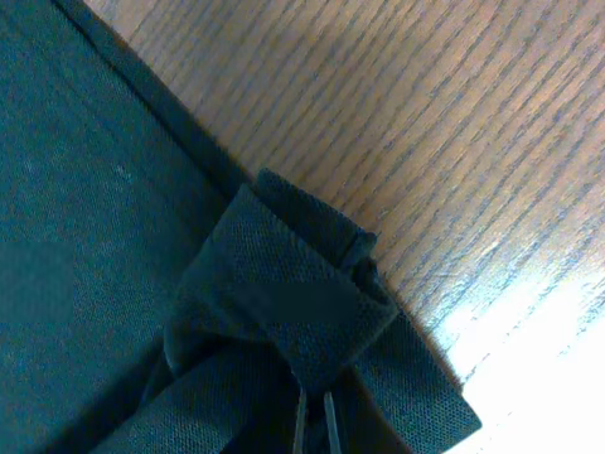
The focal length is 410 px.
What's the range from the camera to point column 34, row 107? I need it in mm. 135 millimetres
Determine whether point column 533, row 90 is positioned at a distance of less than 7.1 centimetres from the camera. no
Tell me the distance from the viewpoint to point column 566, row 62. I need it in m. 0.103 metres
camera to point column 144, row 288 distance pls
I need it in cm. 13.5 centimetres
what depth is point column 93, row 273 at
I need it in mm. 138 millimetres
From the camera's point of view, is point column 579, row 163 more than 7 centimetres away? yes
